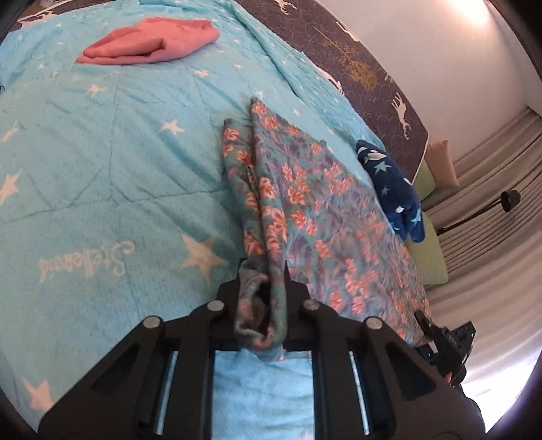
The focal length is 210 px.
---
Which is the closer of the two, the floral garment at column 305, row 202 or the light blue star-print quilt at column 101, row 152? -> The light blue star-print quilt is nearer.
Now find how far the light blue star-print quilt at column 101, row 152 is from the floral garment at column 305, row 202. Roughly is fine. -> Close to 0.17 meters.
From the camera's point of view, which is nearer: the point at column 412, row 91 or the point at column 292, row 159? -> That would be the point at column 292, row 159.
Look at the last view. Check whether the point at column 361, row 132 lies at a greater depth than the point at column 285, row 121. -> yes
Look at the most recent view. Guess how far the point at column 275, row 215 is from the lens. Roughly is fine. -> Depth: 0.12 meters.
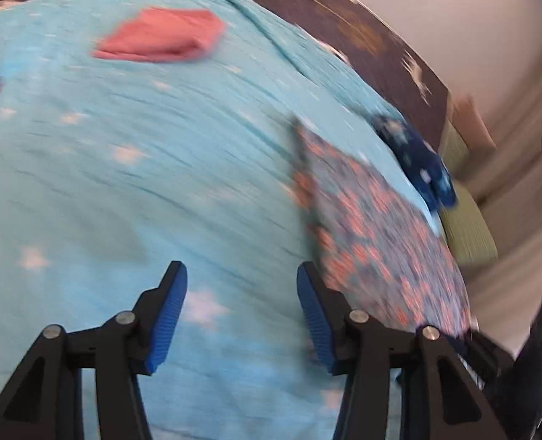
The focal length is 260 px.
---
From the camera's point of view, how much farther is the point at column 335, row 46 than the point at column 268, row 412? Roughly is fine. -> 0.78 meters behind.
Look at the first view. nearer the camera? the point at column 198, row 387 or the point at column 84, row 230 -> It looks like the point at column 198, row 387 is nearer.
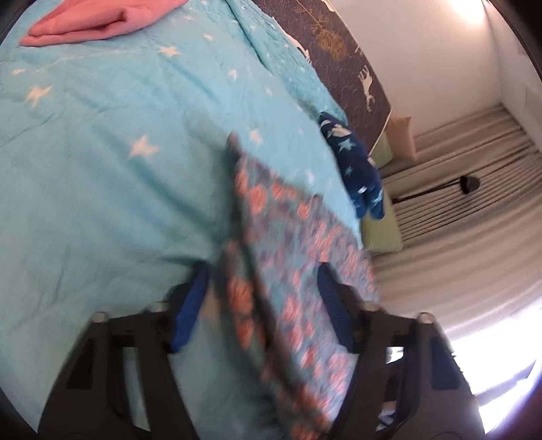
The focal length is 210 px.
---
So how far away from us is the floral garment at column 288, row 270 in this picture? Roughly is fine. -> Maybe 0.15 meters.
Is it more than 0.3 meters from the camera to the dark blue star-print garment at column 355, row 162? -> yes
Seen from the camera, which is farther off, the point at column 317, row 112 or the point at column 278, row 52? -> The point at column 317, row 112, by depth.
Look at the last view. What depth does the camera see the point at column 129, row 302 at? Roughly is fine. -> I'd say 0.08 meters.
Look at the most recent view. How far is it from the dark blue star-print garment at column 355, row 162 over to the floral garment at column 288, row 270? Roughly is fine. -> Just about 0.46 meters.
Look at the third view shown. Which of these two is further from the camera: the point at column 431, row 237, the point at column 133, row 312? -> It would be the point at column 431, row 237.
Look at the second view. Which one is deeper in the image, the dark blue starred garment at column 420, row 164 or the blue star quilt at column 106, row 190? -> Looks like the dark blue starred garment.
